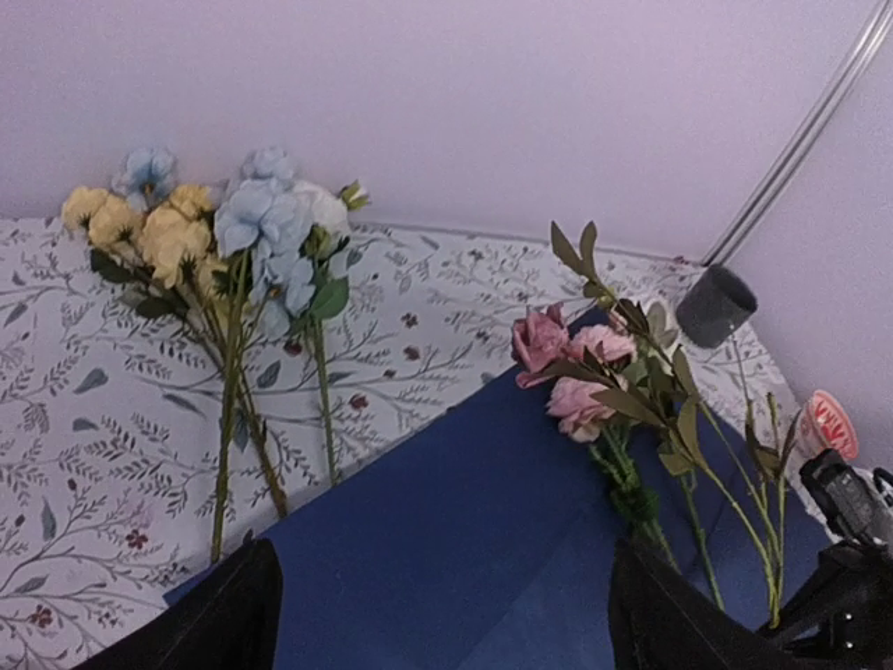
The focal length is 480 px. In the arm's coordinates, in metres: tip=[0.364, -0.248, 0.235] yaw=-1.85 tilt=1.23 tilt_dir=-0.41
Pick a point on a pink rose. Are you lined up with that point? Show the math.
Pink rose: pixel (603, 341)
Going straight down, the gripper lands at: (328, 641)
Offset right in the image ≈ 0.216 m
Offset up in the image ≈ 0.260 m
Image right, in the arm's axes = (cos(yaw), sin(yaw)) = (cos(-1.85), sin(-1.85)) = (-0.276, -0.961)
Image up, in the arm's axes = (-sin(yaw), cos(yaw)) = (0.961, -0.276)
Move = offset right × image right + offset up × image up = 0.216 × (-0.276, -0.961) + 0.260 × (0.961, -0.276) = (0.190, -0.279) m
New position = tip + move = (0.364, -0.248) + (0.190, -0.279) = (0.554, -0.527) m
Distance to move = √(0.190² + (-0.279)²) = 0.338 m
Lined up (within 0.02 m)? 0.338 ≥ 0.02, so no
